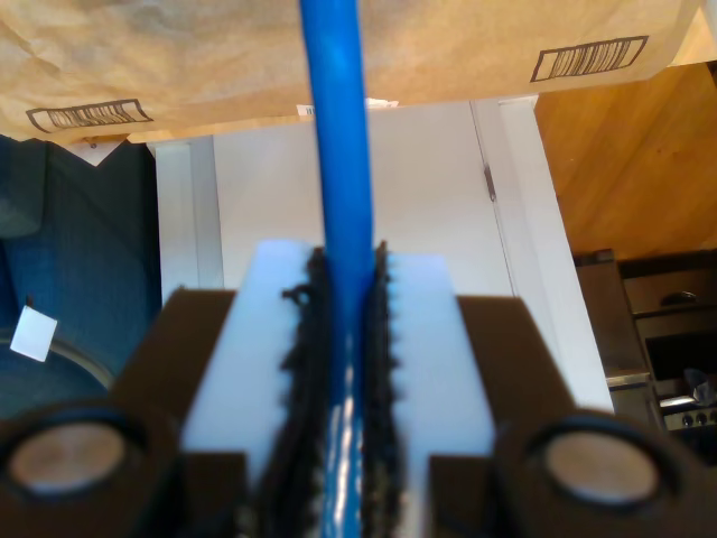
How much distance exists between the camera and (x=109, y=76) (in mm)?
336

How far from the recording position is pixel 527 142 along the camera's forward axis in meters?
1.328

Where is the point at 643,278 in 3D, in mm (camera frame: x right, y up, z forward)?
(820, -35, 2035)

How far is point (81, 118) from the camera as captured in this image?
35.7 centimetres

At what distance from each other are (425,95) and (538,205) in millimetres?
954

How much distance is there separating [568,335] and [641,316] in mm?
923

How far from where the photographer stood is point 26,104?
1.132 feet

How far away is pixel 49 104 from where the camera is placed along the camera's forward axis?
347mm

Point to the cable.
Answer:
[337, 136]

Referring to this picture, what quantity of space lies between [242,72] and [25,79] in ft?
0.339

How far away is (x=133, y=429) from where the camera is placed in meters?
0.064

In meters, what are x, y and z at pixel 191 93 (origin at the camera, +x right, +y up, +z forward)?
(-0.090, 0.089, 0.352)

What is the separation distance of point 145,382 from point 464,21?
0.296 m

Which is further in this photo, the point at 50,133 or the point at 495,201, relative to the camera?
the point at 495,201

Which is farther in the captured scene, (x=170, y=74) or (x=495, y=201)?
(x=495, y=201)

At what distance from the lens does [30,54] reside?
0.320m

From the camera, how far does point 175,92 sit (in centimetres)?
35.0

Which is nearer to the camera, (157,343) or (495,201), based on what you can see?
(157,343)
